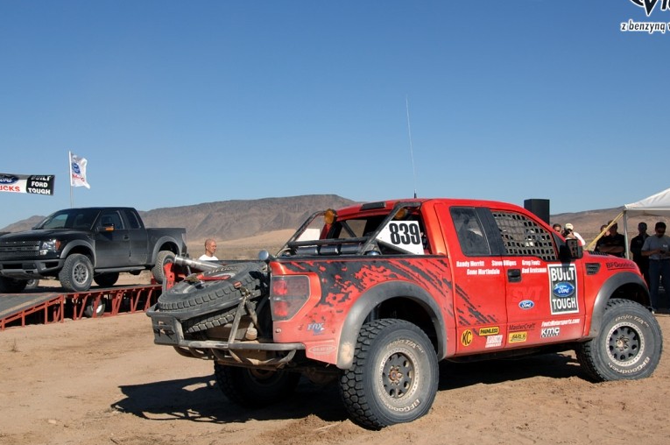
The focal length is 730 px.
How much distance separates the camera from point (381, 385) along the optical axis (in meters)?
5.96

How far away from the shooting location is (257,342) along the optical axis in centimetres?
580

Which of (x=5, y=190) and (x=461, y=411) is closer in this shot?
(x=461, y=411)

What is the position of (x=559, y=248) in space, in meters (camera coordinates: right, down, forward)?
(2.31, 0.27, 7.57)

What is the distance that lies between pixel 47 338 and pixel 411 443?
9557mm

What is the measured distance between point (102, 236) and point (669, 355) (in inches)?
446

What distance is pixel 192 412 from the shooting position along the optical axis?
729cm

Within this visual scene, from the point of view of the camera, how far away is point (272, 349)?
5608mm

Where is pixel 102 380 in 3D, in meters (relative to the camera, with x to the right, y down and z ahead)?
(-2.98, 2.03, 9.27)

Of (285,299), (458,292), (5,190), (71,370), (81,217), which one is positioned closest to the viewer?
(285,299)

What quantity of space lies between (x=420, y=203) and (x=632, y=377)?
319 cm

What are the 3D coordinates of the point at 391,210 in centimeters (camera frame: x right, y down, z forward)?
(55, -12, 718)

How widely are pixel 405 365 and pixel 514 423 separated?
1.02m

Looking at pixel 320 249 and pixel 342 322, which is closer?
pixel 342 322

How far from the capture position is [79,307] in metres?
16.0

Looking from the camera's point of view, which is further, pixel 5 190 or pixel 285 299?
pixel 5 190

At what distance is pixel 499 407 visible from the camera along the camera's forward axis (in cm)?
679

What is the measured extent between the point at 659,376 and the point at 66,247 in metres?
11.2

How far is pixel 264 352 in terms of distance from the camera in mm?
5825

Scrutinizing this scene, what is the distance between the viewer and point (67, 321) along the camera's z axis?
50.1 ft

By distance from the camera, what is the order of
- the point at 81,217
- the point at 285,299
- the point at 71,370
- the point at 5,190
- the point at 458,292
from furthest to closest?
the point at 5,190
the point at 81,217
the point at 71,370
the point at 458,292
the point at 285,299

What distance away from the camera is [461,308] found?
6.66 meters

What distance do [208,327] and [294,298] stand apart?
0.88 metres
